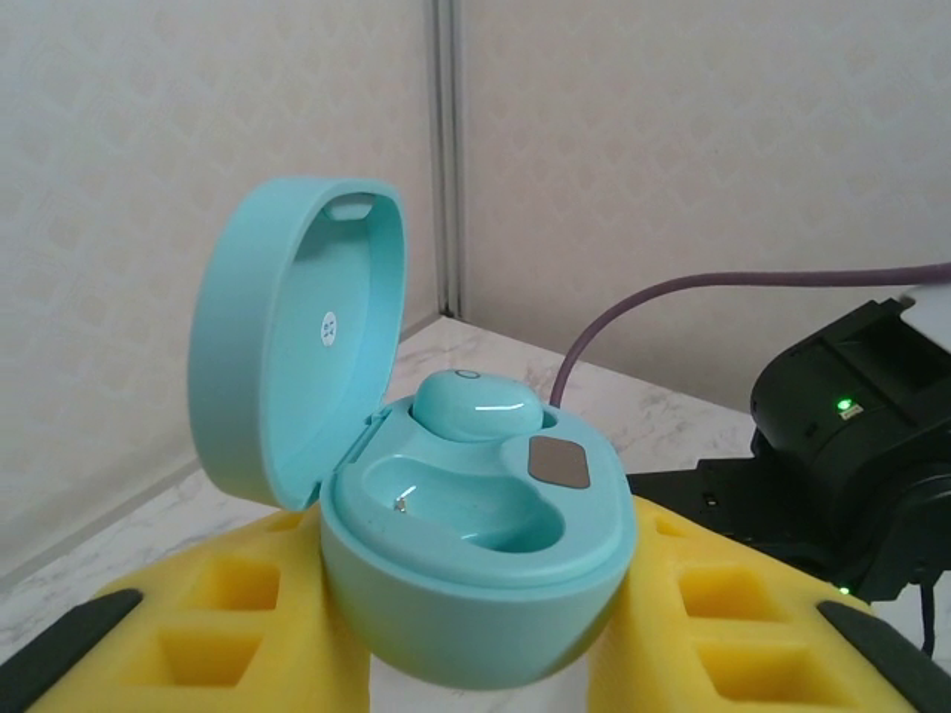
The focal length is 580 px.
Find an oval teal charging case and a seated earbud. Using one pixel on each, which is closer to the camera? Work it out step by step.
Oval teal charging case: pixel (476, 557), depth ≈ 5.8 cm
Seated earbud: pixel (473, 401), depth ≈ 8.9 cm
Comparison: 5.8 < 8.9
Answer: oval teal charging case
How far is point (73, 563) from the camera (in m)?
0.504
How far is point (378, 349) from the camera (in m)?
0.105
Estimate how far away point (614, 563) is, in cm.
6.3
